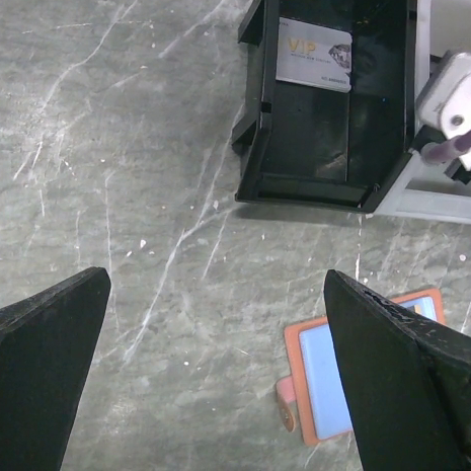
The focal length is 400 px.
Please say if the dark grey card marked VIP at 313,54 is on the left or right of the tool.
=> Right
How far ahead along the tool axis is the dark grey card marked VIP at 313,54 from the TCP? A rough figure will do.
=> 0.27 m
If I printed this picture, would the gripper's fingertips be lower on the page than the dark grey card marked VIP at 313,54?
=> Yes
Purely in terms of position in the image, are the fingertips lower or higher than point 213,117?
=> Lower
